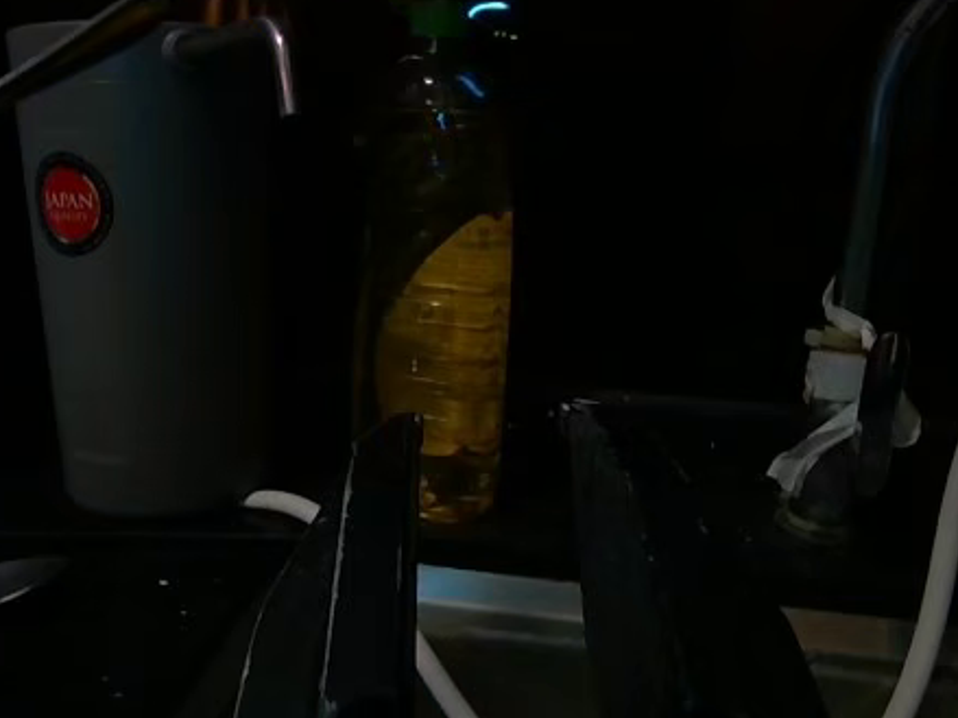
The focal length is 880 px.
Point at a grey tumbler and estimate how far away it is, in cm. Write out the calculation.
Pixel: (145, 151)
Edge pixels: (40, 285), (265, 257)
Size in pixels = sqrt((265 - 40)^2 + (285 - 257)^2) = 227 px
Real size: about 10.6 cm
Distance = focal length * real size / size in pixels = 880 * 10.6 / 227 = 41.1 cm
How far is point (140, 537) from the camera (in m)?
0.413
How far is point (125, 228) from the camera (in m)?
0.392
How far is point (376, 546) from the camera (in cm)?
7.9
